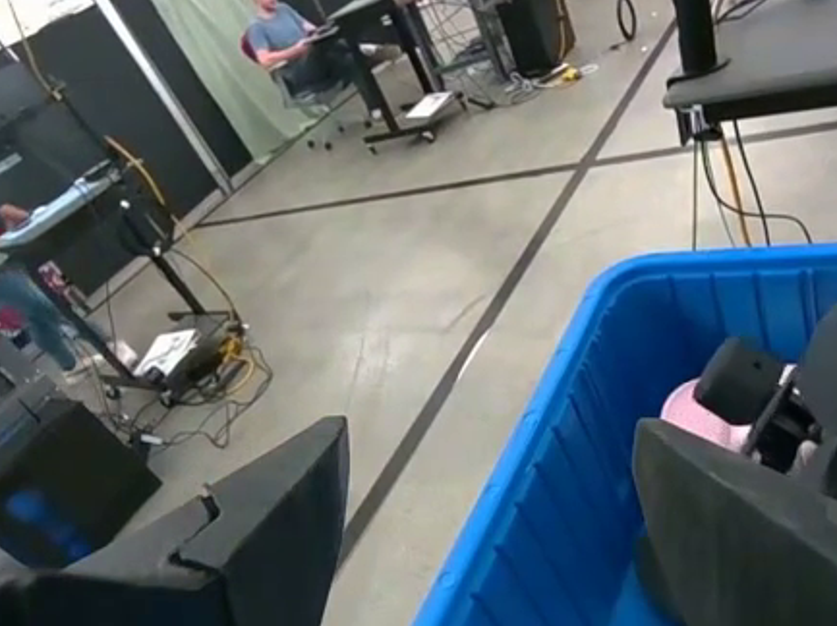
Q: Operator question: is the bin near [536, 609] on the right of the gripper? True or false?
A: true
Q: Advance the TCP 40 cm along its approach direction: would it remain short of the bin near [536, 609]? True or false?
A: false
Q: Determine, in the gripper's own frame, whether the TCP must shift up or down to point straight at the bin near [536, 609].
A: down
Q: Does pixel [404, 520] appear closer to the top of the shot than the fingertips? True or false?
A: false
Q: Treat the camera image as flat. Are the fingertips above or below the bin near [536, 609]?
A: above
